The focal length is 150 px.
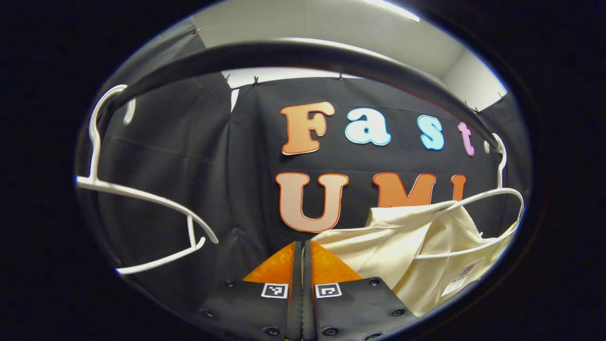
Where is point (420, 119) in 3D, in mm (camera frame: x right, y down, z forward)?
(666, -333, 614)

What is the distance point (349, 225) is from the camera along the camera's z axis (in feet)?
2.030

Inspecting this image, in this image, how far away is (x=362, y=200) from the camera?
628mm

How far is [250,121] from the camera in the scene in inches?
32.45

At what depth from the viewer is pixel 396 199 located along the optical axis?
1.916 feet

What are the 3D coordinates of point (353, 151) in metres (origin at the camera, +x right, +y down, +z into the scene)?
(0.245, -0.106, 0.684)

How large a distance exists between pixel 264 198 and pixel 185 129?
0.538 m

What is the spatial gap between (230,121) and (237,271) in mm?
947

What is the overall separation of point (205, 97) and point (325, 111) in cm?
66.7

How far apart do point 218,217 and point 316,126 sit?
2.272 ft

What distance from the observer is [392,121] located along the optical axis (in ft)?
2.206

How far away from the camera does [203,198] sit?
20.90 inches

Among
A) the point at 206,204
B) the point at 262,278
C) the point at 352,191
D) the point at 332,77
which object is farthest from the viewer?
the point at 332,77

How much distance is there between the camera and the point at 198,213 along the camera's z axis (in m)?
0.488

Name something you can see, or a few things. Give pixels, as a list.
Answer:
- empty white hanger [139, 192]
- cream garment [417, 246]
- black clothes rail [294, 52]

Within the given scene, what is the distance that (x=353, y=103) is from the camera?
746 millimetres

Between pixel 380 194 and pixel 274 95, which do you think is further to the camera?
pixel 274 95
